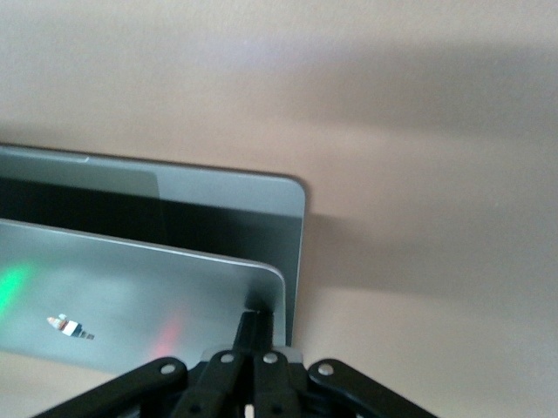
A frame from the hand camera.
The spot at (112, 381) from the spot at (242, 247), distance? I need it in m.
That's roughly 0.108 m.
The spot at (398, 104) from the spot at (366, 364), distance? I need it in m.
That's roughly 0.188 m.
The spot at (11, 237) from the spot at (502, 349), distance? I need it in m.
That's roughly 0.292 m.
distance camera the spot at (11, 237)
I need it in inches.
Roughly 6.3 in from the viewpoint.
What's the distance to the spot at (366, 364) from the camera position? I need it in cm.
Close to 24.8 cm.
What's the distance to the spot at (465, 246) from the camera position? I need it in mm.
The spot at (465, 246) sits about 187 mm away.
